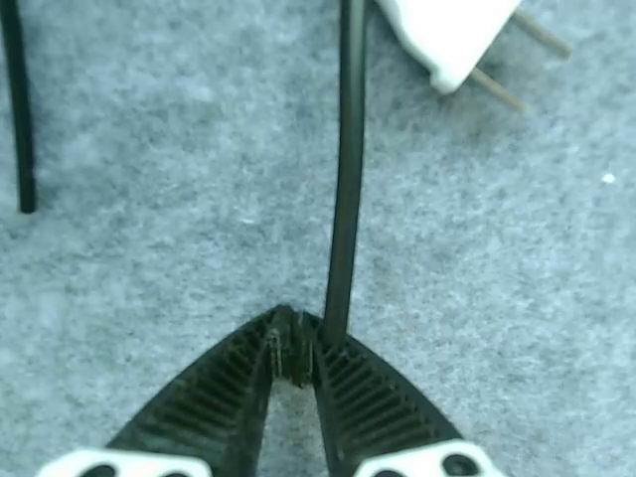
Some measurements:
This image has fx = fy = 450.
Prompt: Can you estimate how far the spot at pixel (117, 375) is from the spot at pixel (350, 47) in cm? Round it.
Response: Approx. 10cm

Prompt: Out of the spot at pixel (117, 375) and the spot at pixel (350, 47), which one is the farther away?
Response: The spot at pixel (117, 375)

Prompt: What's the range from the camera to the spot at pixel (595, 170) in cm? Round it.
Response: Approx. 10cm

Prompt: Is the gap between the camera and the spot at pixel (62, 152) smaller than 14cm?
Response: Yep

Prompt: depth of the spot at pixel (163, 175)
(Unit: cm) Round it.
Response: Approx. 10cm

